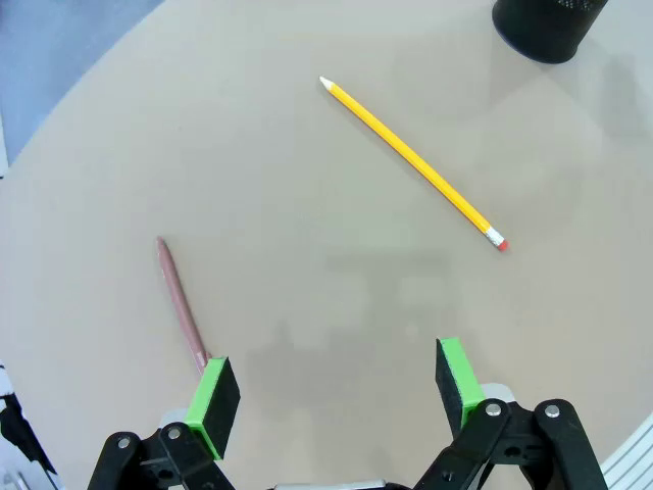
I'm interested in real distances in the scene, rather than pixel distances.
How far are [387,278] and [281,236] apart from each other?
81 mm

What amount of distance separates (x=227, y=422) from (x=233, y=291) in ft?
0.495

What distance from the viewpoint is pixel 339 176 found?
26.1 cm

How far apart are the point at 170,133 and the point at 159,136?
1.2 centimetres

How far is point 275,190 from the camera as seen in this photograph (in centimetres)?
26.7

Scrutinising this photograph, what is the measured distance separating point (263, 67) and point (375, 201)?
0.491 ft

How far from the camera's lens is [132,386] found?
0.895 ft

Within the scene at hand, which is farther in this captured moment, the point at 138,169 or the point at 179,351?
the point at 138,169

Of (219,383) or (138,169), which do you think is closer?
(219,383)

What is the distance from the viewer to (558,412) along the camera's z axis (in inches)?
3.41

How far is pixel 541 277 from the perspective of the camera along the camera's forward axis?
0.231 meters

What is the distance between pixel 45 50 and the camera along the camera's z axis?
1.148 ft

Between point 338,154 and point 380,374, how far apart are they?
15.8 centimetres

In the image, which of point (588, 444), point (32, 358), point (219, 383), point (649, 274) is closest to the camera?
point (588, 444)

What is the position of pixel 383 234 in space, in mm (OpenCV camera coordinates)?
(36, -14, 252)

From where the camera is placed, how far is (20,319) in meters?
0.305

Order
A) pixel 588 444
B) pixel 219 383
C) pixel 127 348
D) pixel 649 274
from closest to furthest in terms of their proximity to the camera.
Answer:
pixel 588 444 → pixel 219 383 → pixel 649 274 → pixel 127 348

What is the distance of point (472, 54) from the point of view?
0.830ft

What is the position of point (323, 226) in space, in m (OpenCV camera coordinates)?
(-0.004, -0.020, 0.259)

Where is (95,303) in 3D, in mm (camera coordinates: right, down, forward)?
(-211, 45, 286)

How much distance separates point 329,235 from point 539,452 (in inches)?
7.75

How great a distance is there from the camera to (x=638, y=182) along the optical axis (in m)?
0.221

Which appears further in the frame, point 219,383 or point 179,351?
point 179,351
